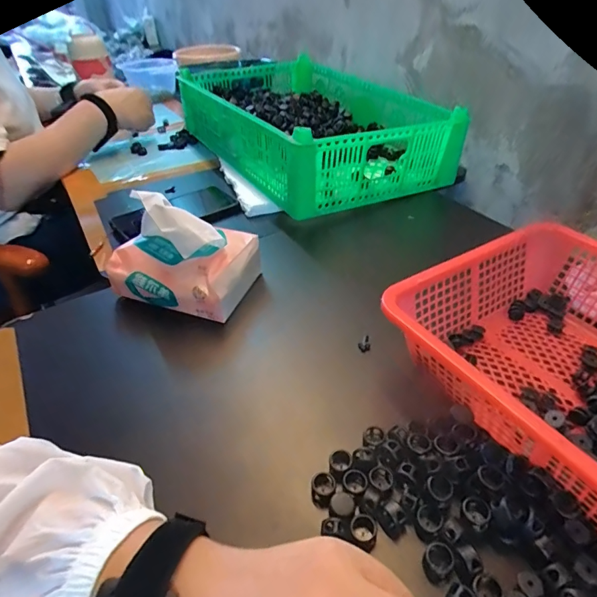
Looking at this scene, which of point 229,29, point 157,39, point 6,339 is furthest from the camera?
point 157,39

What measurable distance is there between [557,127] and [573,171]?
0.213 feet

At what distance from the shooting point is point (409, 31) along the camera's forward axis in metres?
0.730

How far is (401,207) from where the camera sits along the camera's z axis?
2.047 feet

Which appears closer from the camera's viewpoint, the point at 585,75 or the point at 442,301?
the point at 442,301

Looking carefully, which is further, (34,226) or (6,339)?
(34,226)

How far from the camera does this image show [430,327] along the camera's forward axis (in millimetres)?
375

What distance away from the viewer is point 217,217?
1.921ft

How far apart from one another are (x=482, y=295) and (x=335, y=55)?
28.67 inches

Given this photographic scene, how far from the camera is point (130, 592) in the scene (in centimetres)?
18.6

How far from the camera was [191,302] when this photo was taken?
1.351 ft

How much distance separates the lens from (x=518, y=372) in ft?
1.180

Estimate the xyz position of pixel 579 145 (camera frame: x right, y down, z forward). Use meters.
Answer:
(0.370, -0.201, 0.554)

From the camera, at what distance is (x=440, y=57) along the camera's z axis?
2.260ft

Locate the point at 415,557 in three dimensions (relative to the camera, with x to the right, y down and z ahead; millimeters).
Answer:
(72, 160, 260)

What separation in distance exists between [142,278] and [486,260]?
327 millimetres

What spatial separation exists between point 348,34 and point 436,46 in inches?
10.26

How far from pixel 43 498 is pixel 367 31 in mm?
912

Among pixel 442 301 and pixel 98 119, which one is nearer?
pixel 442 301

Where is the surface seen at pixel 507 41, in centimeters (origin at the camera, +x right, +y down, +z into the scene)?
(28.7, -35.3, 57.7)

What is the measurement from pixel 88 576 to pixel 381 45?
35.49 inches

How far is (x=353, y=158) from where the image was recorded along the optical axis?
555 millimetres

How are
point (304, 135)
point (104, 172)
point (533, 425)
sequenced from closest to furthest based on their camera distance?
1. point (533, 425)
2. point (304, 135)
3. point (104, 172)
